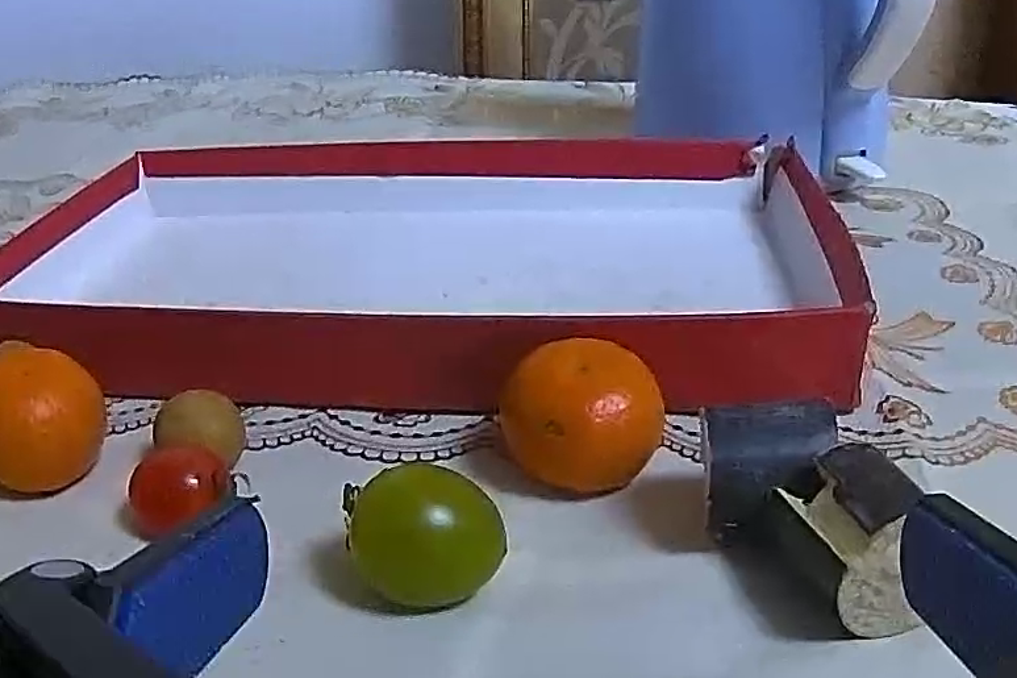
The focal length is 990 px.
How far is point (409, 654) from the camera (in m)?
0.199
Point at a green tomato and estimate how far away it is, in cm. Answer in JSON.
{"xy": [425, 531], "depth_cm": 20.6}
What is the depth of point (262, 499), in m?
0.252
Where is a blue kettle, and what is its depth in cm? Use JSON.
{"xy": [783, 8], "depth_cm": 48.2}
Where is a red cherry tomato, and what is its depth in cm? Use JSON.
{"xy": [176, 483], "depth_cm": 22.8}
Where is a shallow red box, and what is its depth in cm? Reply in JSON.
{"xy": [316, 275], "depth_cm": 39.4}
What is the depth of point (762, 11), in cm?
48.4
